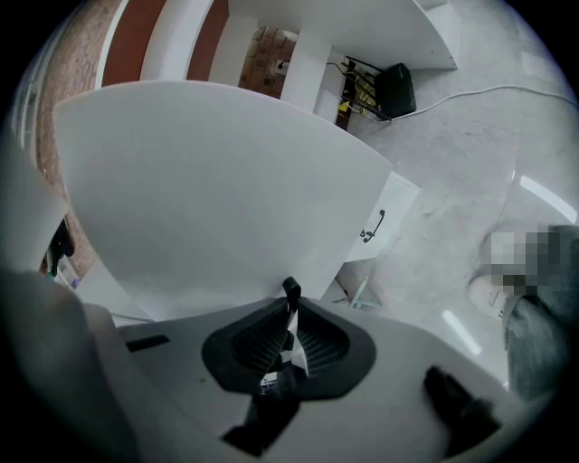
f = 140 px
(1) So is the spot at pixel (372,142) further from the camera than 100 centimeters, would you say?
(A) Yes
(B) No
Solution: B
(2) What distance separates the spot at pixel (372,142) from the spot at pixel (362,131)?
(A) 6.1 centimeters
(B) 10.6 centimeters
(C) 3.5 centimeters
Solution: B
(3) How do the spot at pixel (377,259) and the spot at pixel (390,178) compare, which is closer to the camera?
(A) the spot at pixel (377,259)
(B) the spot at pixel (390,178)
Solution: B
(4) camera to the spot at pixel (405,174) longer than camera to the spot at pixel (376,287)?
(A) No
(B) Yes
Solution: A
